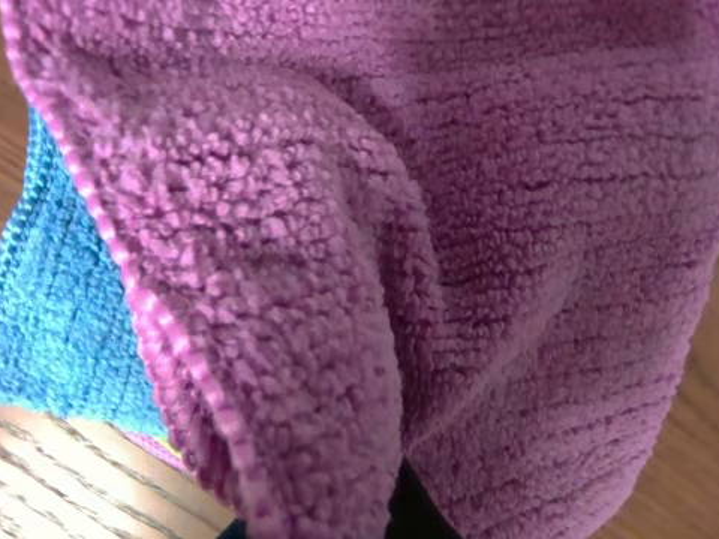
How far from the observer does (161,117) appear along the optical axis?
0.090m

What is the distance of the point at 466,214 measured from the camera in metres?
0.132

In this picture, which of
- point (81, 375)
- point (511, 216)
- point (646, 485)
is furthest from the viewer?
point (646, 485)

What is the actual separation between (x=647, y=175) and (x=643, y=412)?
0.066 m

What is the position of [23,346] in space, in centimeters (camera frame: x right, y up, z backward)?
(-7.6, -1.7, -10.6)

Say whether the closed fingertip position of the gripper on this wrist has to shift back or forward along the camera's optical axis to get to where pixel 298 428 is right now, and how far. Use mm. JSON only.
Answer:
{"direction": "back", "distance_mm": 25}

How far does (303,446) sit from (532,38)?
0.131 meters

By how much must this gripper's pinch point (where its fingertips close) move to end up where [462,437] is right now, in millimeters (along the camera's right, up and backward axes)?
(30, -7, -24)

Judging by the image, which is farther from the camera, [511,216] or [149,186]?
[511,216]

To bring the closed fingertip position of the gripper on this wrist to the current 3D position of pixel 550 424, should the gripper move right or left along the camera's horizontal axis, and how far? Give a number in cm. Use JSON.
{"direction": "right", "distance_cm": 5.5}

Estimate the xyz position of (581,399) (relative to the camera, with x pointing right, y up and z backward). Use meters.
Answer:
(0.059, -0.035, -0.132)

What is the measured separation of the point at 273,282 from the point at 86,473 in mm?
163

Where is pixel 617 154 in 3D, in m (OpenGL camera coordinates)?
(0.071, 0.031, -0.136)

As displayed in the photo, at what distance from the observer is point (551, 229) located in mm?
133

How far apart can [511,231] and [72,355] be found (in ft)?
0.369

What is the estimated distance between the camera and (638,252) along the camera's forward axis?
13.7cm

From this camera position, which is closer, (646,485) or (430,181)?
(430,181)

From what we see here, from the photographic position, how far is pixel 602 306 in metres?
0.136

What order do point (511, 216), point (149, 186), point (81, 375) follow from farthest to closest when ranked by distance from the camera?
point (511, 216), point (81, 375), point (149, 186)

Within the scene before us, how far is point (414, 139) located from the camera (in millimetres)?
134

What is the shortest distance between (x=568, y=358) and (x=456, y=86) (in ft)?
0.266

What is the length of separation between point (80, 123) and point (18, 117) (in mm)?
136

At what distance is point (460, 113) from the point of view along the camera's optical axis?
0.136m

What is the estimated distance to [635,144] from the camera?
0.136 metres

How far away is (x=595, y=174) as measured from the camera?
0.135 metres

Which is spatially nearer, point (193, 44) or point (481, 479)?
point (193, 44)

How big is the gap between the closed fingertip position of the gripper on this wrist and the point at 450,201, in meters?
0.071
